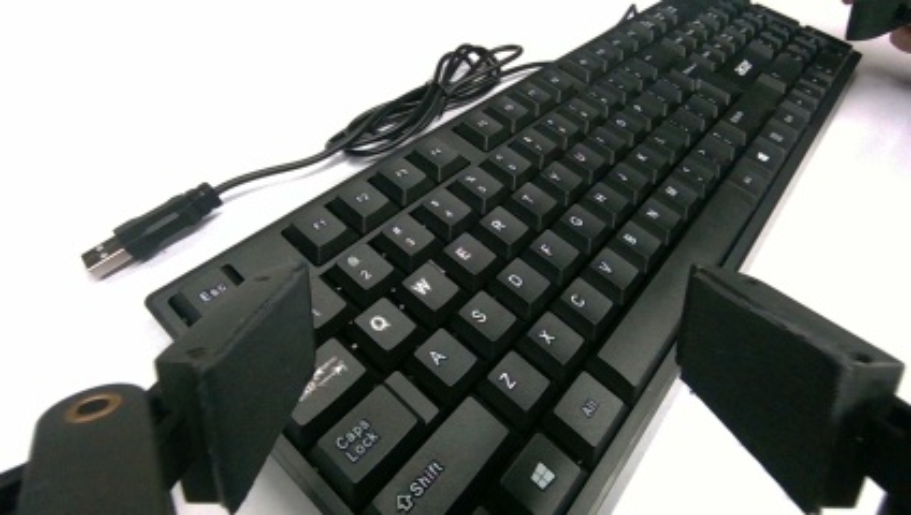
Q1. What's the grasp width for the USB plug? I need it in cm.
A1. 1.2

